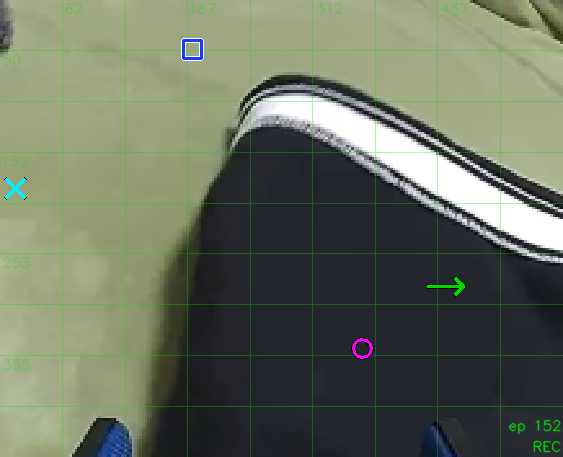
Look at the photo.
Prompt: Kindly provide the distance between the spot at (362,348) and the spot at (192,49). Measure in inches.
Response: Approximately 9.7 inches.

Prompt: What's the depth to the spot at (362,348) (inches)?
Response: Estimated at 6.8 inches.

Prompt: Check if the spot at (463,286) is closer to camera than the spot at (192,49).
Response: yes

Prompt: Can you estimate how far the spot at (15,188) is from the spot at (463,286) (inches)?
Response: Around 7.8 inches.

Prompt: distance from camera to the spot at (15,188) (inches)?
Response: That's 8.4 inches.

